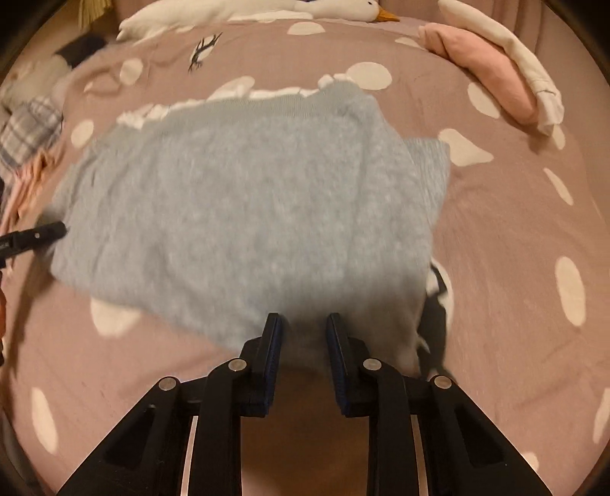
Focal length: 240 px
- From the spot at pixel <414, 129>, how far is the spot at pixel <423, 208> in centimeters? Leave out the unit.
= 15.3
- From the spot at pixel <297, 118>, how far is the spot at pixel <329, 190> in centimeters? Leave out the unit.
= 8.3
- From the spot at pixel <469, 188>, how far is the spot at pixel <237, 287> in centimeters? Leave out the unit.
= 19.6
